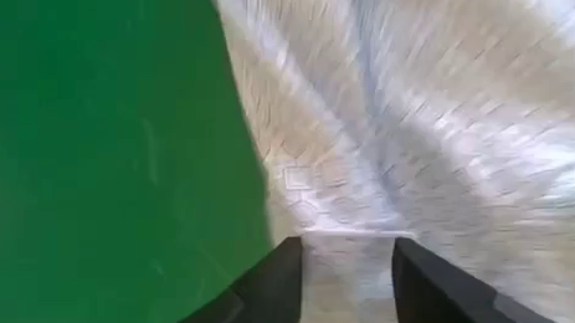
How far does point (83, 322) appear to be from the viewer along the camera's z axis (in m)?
0.231

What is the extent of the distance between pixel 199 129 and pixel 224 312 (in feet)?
0.564

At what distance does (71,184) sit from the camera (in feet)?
0.801

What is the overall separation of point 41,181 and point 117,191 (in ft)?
0.176

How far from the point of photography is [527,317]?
0.061 m

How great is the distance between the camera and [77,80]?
249 millimetres

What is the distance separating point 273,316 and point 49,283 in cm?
22.8

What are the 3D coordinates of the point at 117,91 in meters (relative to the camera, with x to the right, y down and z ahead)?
(-0.100, -0.041, 0.242)

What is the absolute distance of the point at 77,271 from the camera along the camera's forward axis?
0.237 metres

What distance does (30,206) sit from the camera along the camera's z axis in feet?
0.820

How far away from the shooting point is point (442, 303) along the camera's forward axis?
0.071 m

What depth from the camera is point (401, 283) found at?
0.307 feet

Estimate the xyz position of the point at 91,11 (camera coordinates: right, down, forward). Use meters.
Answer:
(-0.119, -0.090, 0.252)

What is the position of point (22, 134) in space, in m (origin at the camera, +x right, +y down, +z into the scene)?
(-0.165, -0.016, 0.255)

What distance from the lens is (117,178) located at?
23.7 cm
